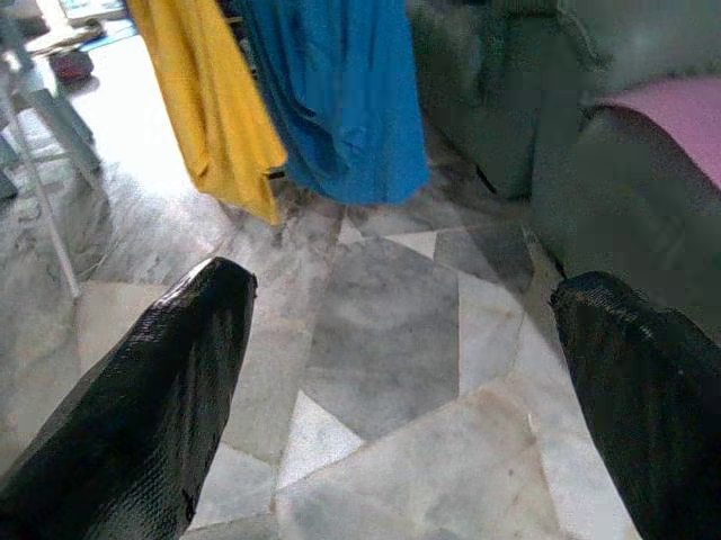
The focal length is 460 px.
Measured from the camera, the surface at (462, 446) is 76 cm away.
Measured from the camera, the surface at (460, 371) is 85 cm away.
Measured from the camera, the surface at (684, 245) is 58 cm away.
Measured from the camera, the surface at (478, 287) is 98 cm away.
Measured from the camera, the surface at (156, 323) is 7 cm away.
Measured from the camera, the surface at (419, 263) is 104 cm away.
